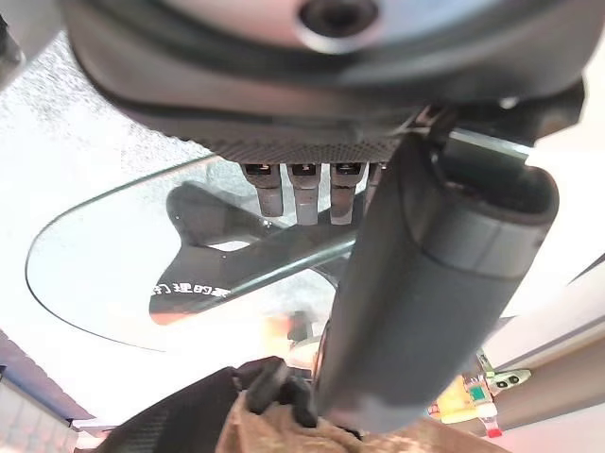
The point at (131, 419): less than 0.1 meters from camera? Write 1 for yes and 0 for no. 0
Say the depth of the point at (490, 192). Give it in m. From the lens, the point at (490, 192) is about 0.057 meters away.
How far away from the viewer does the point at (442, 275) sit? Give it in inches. Relative to the camera, the point at (442, 275) sits at a depth of 2.5 inches.
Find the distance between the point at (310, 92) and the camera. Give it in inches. Along the camera's viewing axis, the point at (310, 92) is 2.0 inches out.
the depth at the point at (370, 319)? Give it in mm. The camera sees the point at (370, 319) at a depth of 80 millimeters.
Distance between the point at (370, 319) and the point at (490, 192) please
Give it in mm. Measured point to point, the point at (370, 319) and the point at (490, 192) are 44 millimeters apart.
